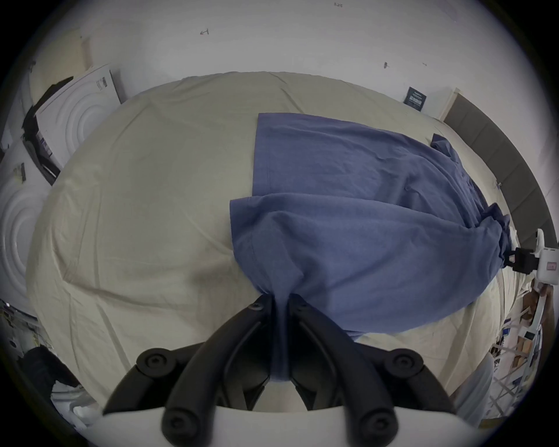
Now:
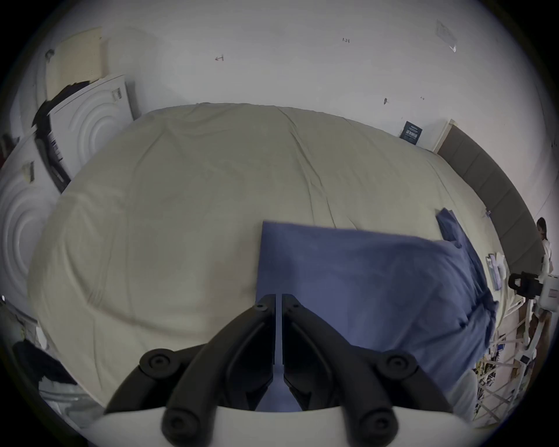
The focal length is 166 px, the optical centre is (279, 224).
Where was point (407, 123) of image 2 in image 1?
[410, 89]
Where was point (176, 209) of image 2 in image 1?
[147, 169]
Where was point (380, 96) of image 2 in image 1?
[379, 60]
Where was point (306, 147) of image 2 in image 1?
[298, 99]
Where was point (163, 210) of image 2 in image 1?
[135, 173]
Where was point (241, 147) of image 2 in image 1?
[224, 104]
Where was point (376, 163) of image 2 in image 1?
[379, 117]
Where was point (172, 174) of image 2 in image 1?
[149, 138]
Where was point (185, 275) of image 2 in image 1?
[147, 236]
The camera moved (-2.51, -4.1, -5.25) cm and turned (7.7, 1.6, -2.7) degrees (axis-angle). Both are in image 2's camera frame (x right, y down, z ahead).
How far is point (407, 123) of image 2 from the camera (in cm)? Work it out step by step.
Same point in image 1: (410, 89)
Lens distortion: too large to triangulate
Depth by eye ≈ 76.5 cm
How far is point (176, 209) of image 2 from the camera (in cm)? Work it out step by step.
Same point in image 1: (147, 169)
Lens distortion: too large to triangulate
Depth by eye ≈ 24.5 cm
